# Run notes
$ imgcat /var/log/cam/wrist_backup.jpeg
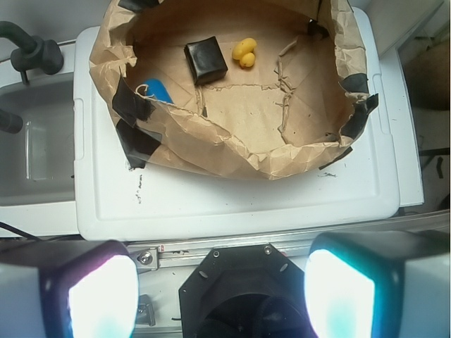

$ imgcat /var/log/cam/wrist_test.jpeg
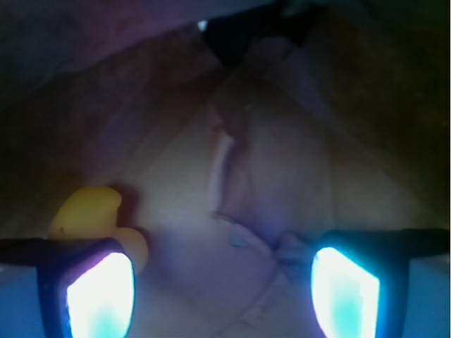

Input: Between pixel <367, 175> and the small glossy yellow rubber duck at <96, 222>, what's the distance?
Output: Somewhere around 9.6 centimeters.
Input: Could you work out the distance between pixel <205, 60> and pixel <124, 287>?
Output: Roughly 8.3 centimeters.
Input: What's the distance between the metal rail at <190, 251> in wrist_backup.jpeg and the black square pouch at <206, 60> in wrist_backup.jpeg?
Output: The distance is about 23.2 centimeters.
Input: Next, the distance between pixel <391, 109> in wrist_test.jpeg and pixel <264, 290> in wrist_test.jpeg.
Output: My estimate is 7.7 centimeters.
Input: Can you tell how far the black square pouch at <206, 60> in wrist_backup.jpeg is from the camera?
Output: Roughly 27.9 centimeters from the viewpoint.
